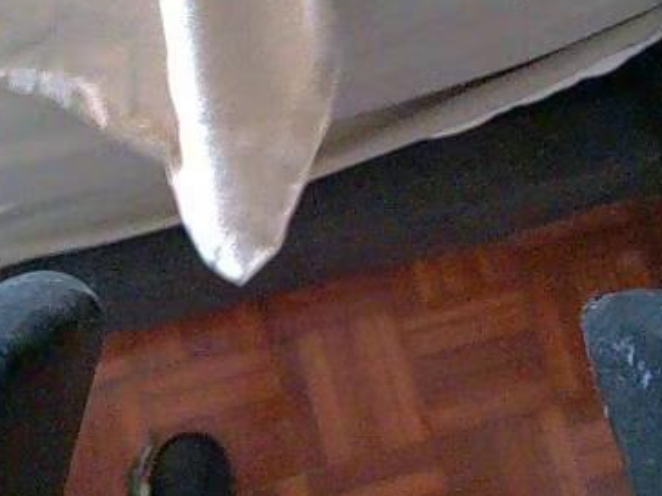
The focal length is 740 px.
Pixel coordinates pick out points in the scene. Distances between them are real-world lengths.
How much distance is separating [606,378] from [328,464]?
61.8cm

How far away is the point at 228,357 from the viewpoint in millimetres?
695

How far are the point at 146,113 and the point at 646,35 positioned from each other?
0.298 m

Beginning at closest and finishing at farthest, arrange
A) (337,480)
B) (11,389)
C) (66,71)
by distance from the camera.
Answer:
(11,389)
(66,71)
(337,480)

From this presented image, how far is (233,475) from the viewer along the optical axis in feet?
2.220

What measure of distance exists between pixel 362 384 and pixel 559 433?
194 mm

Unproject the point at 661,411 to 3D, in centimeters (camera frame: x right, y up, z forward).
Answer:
(3.6, -1.8, 8.0)

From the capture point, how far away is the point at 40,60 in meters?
0.242

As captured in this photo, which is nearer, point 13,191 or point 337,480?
point 13,191

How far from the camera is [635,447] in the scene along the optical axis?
0.087m

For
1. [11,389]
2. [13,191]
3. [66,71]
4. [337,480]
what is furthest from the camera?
[337,480]

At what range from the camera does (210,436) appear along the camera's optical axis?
0.681m

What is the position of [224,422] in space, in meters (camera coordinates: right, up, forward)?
(-0.101, -0.165, 0.686)

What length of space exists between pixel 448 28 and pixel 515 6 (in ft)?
0.108

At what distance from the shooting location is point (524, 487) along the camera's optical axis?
686 mm

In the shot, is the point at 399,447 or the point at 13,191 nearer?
the point at 13,191

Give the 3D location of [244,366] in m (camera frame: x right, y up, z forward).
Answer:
(-0.083, -0.113, 0.693)

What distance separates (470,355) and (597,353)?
0.623 metres

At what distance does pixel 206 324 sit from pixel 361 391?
16.1 cm

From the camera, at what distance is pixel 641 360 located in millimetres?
84

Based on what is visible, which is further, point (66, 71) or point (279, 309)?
point (279, 309)

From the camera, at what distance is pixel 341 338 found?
0.703 metres

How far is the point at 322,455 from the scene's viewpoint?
0.684 m
